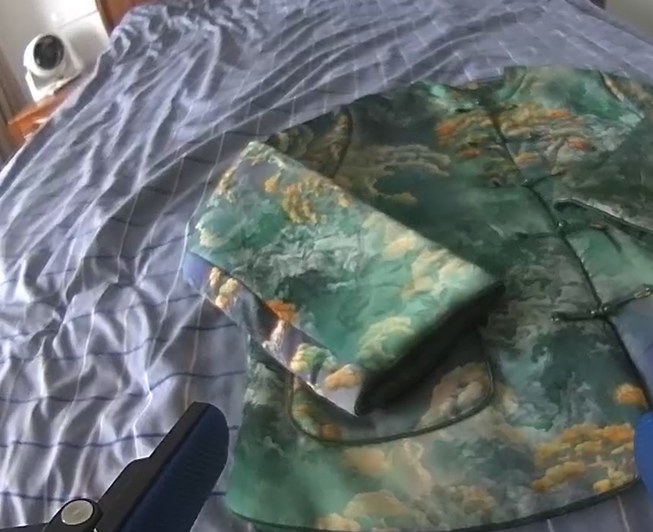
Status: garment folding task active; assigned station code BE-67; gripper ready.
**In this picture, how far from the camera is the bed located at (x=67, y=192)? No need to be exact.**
about 723 millimetres

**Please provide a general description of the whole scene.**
A green garment with orange and cream cloud-like motifs lies on a bed, with one sleeve folded across its front. The bed is covered with wrinkled greyish-blue fabric, and a white device with a dark round face stands on a wooden surface in the background. Parts of a black and blue gripper are visible at the edges of the view.

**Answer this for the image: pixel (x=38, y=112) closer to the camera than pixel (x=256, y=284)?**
no

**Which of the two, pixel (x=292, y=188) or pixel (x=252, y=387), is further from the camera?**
pixel (x=292, y=188)

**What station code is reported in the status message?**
BE-67

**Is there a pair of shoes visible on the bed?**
No, there is not.

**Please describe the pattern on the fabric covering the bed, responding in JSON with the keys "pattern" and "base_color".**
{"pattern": "thin lines forming a check", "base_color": "greyish blue"}

